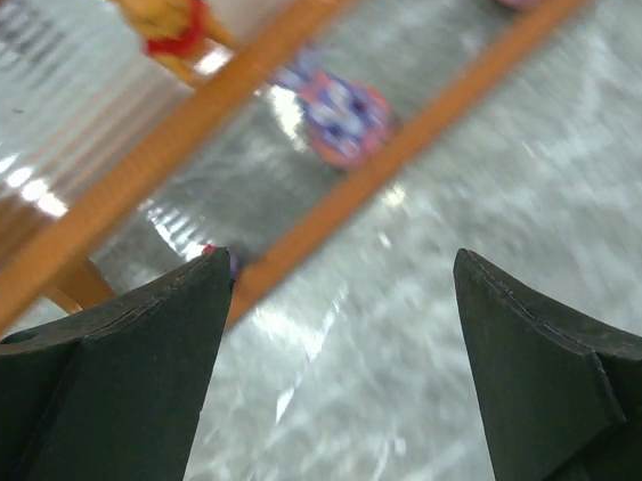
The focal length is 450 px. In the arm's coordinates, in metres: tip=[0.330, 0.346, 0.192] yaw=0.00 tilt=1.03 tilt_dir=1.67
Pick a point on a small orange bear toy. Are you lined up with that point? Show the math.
Small orange bear toy: pixel (175, 22)
Where the gripper would land if lowered straight down: (393, 266)
Offset right in the picture ≈ -0.059 m
Offset up in the picture ≈ 0.085 m
Picture right, in the arm's axes = (cos(yaw), sin(yaw)) = (cos(0.00), sin(0.00)) = (1.000, 0.000)
Picture up, in the arm's axes = (-sin(yaw), cos(yaw)) = (0.000, 1.000)
Move = offset right × picture right + offset up × picture up = -0.059 × (1.000, 0.000) + 0.085 × (0.000, 1.000) = (-0.059, 0.085) m
New position = tip + move = (0.330, 0.346) + (-0.059, 0.085) = (0.271, 0.431) m
Length of the move = √((-0.059)² + 0.085²) = 0.103 m
Lined up (within 0.02 m)? 0.103 ≥ 0.02, so no
